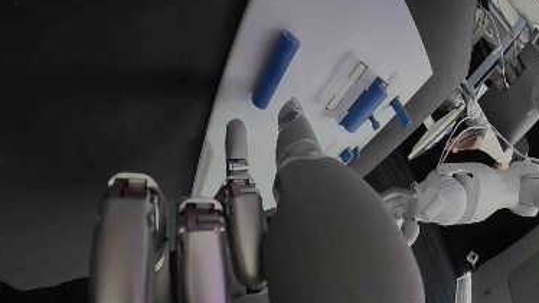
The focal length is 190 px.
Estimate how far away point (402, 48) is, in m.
0.20
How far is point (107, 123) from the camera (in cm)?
10.7
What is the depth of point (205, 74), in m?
0.12
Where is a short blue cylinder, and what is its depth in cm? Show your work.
Position in the image: (286, 48)
Opposite edges: (256, 106), (292, 34)
Span in pixels = √((292 - 256)² + (106 - 34)²) = 80 px
Actual span ≈ 5.1 cm
Depth = focal length × actual span / span in pixels = 190 × 5.1 / 80 = 12.1 cm
